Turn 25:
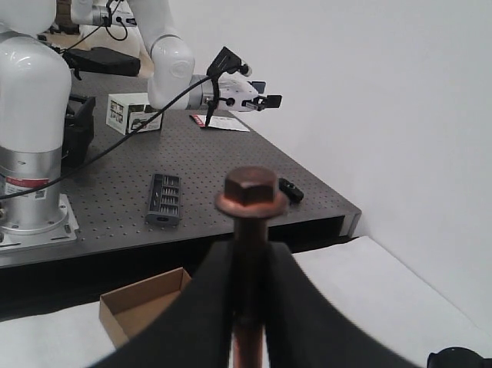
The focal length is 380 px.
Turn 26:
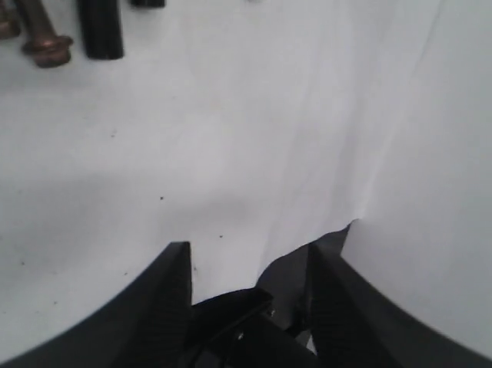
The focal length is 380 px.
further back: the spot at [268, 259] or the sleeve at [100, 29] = The spot at [268, 259]
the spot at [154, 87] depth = 0.202 m
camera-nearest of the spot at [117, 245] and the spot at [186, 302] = The spot at [186, 302]
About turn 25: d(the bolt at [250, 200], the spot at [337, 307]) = 0.739 m
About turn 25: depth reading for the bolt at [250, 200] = 0.095 m
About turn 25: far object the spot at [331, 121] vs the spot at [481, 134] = The spot at [331, 121]
